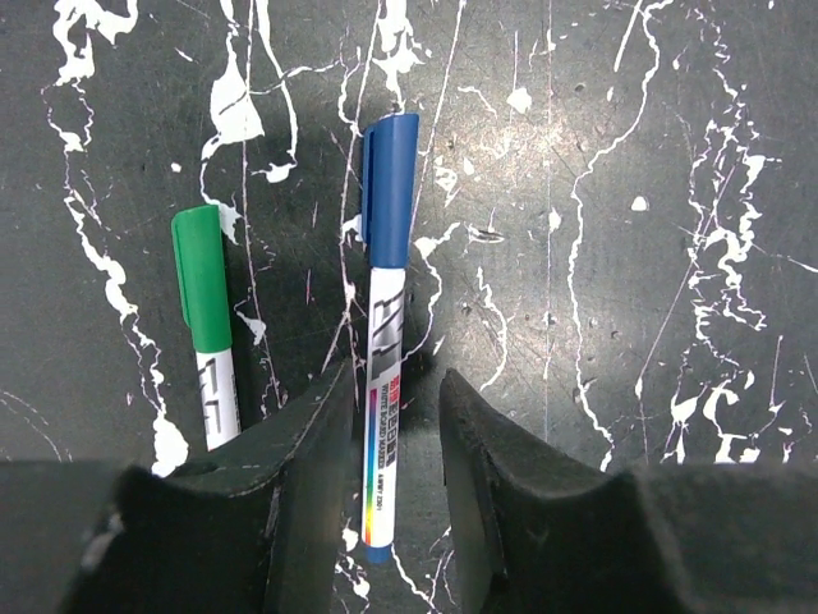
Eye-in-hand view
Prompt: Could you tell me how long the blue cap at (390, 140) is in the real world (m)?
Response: 0.040 m

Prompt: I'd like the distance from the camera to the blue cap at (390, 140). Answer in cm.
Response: 13.3 cm

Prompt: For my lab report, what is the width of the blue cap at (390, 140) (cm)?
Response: 1.5 cm

